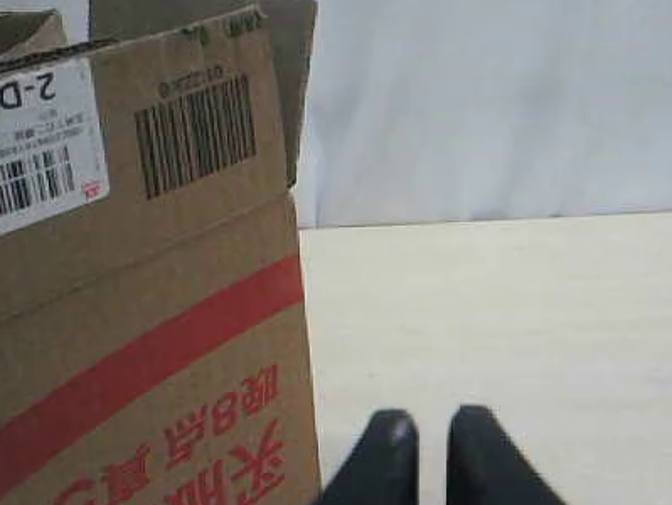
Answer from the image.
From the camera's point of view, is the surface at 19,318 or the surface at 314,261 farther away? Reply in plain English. For the surface at 314,261 versus the surface at 19,318, the deeper object is the surface at 314,261.
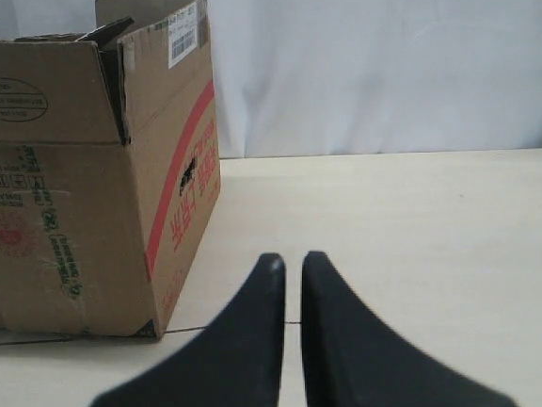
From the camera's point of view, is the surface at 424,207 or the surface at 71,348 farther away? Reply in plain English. For the surface at 71,348 versus the surface at 424,207, the deeper object is the surface at 424,207.
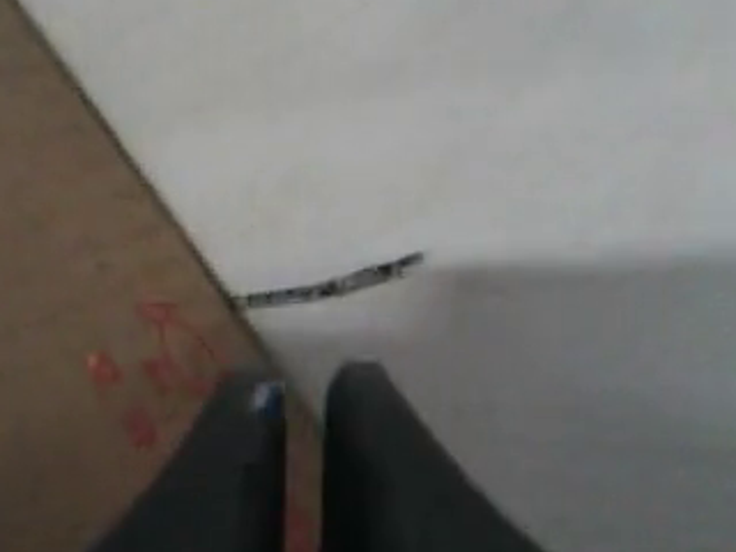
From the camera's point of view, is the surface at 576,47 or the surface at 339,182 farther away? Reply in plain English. For the surface at 339,182 versus the surface at 576,47, the deeper object is the surface at 339,182.
